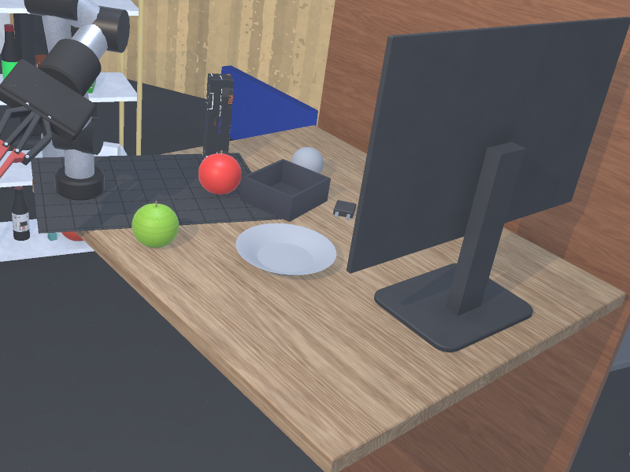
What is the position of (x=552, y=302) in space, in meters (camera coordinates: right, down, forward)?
(0.393, 0.110, 1.249)

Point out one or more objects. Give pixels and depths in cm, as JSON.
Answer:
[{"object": "charger", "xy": [344, 209], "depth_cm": 141.7}, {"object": "box", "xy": [218, 114], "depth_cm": 146.3}]

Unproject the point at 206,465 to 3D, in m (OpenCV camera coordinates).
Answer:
(-0.299, 0.634, 2.087)

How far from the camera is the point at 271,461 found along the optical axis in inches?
83.86

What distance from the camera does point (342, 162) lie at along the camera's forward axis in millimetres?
1645

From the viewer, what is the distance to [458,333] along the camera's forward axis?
1.119 m

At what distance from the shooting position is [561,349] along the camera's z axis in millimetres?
1465

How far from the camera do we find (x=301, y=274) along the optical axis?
1.180 m

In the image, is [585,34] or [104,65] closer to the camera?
[585,34]

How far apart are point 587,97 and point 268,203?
0.572 meters

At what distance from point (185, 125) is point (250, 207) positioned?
293.8cm

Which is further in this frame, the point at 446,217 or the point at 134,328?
the point at 134,328

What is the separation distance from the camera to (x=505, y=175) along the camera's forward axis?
1.060 metres

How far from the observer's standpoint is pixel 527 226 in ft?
4.784

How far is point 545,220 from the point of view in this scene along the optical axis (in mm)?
1424

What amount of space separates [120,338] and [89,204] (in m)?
1.275

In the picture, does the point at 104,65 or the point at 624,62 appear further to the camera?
the point at 104,65

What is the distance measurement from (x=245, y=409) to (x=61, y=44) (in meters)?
1.453
